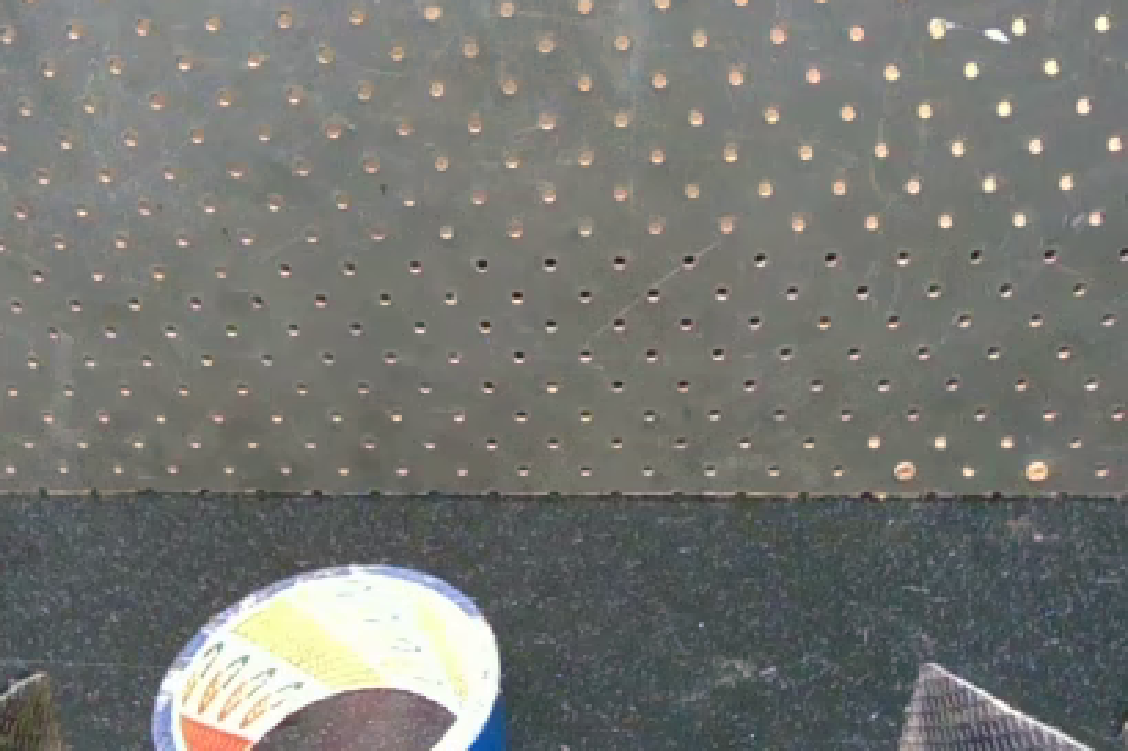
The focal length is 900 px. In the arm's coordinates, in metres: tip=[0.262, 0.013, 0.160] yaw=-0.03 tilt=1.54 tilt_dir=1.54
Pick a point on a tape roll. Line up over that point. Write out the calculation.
Tape roll: pixel (331, 727)
Spot straight below the gripper: below the image
Error right in the image ≈ -0.060 m
Error up in the image ≈ 0.127 m
Image right, in the arm's axes = (cos(yaw), sin(yaw)) = (cos(-0.03), sin(-0.03)) = (1.000, -0.030)
Image up, in the arm's axes = (-sin(yaw), cos(yaw)) = (0.030, 1.000)
Move = error right × image right + error up × image up = -0.060 × (1.000, -0.030) + 0.127 × (0.030, 1.000) = (-0.056, 0.129) m
New position = tip + move = (0.262, 0.013) + (-0.056, 0.129) = (0.206, 0.142) m
Length of the move = √((-0.056)² + 0.129²) = 0.141 m
Lined up before the move (within 0.02 m)? 0.141 ≥ 0.02, so no
